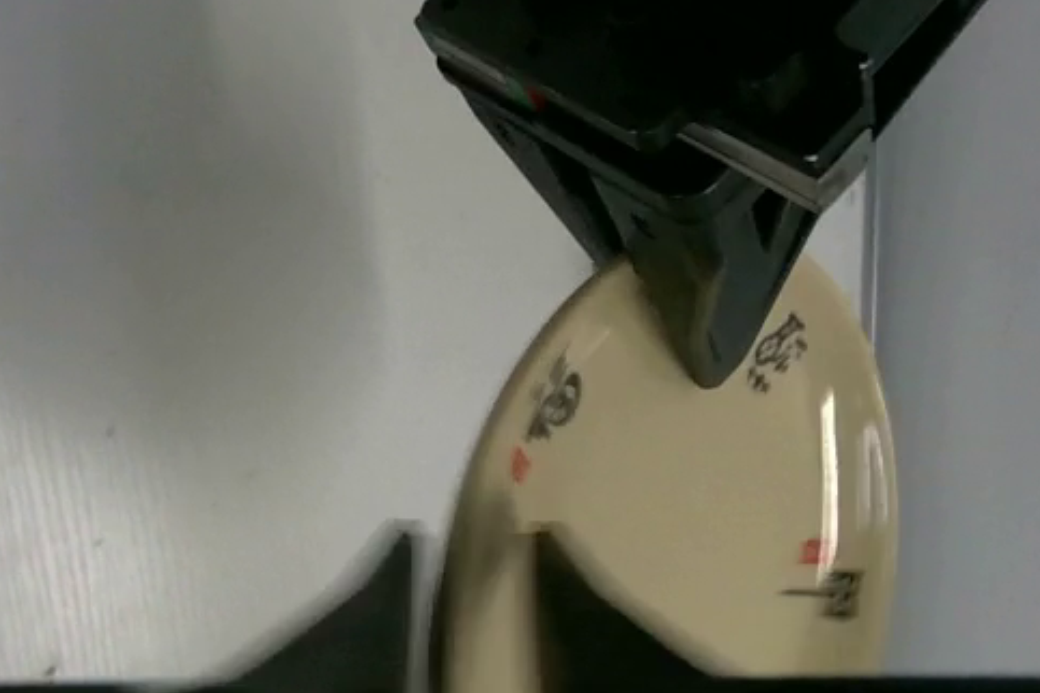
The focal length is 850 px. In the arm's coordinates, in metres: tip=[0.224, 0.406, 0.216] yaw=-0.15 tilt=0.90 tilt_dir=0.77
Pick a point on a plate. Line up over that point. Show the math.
Plate: at (709, 508)
Going straight down, the gripper lands at: (121, 394)
Error right in the image ≈ 0.073 m
Error up in the image ≈ -0.010 m
Image right, in the arm's axes = (cos(yaw), sin(yaw)) = (cos(-0.15), sin(-0.15)) = (0.989, -0.149)
Image up, in the arm's axes = (-sin(yaw), cos(yaw)) = (0.149, 0.989)
Move = error right × image right + error up × image up = 0.073 × (0.989, -0.149) + (-0.010) × (0.149, 0.989) = (0.071, -0.021) m
Target = tip + move = (0.224, 0.406) + (0.071, -0.021) = (0.295, 0.385) m
Length of the move = √(0.071² + (-0.021)²) = 0.074 m
Lined up already (within 0.02 m)? 0.074 ≥ 0.02, so no
